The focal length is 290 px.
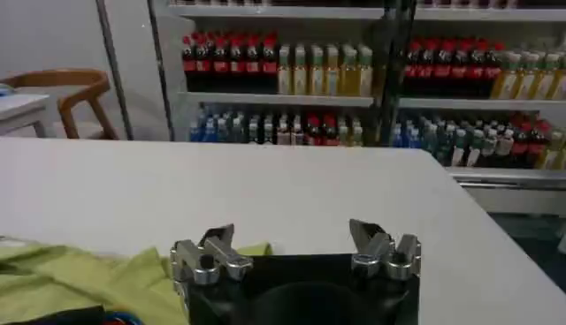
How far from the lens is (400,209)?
46.0 centimetres

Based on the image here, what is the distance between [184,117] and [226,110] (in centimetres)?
22.1

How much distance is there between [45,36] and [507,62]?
8.502ft

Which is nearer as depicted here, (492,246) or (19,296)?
(19,296)

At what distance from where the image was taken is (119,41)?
71.77 inches

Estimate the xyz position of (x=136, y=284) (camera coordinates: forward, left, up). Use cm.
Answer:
(32.4, 16.7, -13.0)

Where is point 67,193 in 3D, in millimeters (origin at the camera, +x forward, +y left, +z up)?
(482, 364, -43)

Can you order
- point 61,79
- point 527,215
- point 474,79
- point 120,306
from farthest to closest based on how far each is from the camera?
point 61,79 > point 527,215 > point 474,79 > point 120,306

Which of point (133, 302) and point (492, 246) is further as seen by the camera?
point (492, 246)

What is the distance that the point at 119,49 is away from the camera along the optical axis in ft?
6.056

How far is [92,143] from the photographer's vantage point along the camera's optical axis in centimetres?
66.5

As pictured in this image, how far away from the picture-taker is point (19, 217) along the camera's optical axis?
42.6 centimetres

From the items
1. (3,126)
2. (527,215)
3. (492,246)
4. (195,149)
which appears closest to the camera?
(492,246)

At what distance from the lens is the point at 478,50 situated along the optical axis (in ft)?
4.063

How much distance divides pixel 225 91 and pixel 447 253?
3.835 feet

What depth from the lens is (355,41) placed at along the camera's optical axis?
154.3 centimetres

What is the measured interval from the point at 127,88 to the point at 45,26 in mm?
588

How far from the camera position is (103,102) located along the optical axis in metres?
2.029

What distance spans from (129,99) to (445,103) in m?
1.922

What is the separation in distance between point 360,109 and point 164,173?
118.1 cm

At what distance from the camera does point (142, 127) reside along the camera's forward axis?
2.082 m

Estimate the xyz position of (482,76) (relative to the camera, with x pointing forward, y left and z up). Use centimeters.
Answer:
(126.6, -85.7, 40.0)

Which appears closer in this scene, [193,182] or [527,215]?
[193,182]
